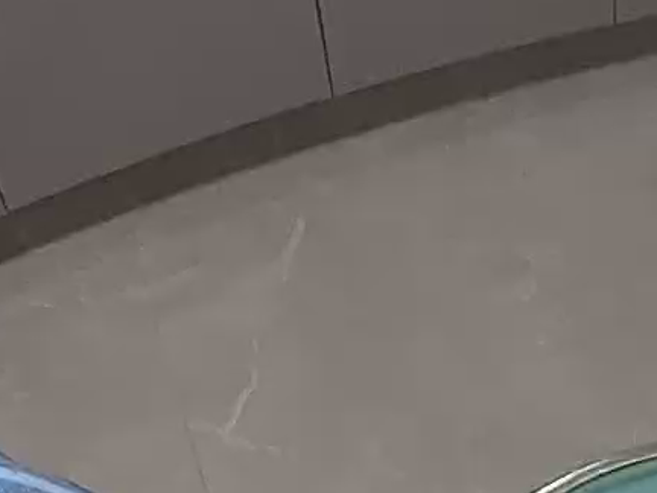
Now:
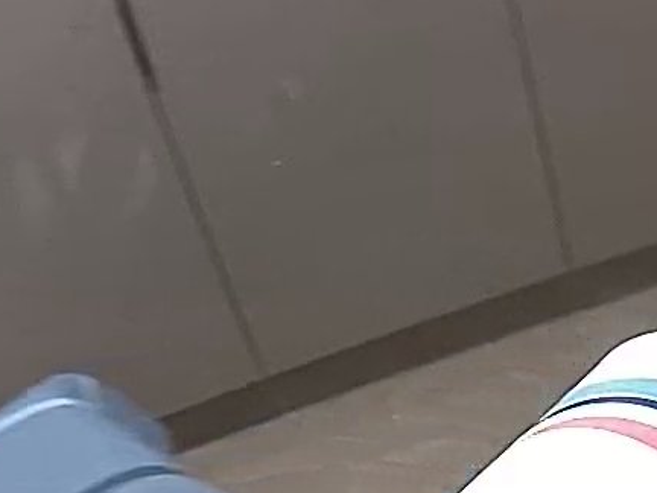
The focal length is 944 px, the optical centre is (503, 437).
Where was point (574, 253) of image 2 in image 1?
[338, 78]
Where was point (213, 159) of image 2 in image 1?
out of view
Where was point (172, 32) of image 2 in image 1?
out of view
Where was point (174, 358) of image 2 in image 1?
out of view
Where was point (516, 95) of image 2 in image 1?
out of view
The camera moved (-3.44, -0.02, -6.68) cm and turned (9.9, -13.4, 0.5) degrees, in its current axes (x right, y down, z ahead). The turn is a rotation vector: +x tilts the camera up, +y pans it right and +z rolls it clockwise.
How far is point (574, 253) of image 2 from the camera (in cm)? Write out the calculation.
In image 1: (338, 78)
Lens distortion: too large to triangulate
Estimated depth ~ 124.7 cm
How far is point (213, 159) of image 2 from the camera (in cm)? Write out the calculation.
In image 1: out of view, so can't triangulate
Estimated depth ~ 103.7 cm
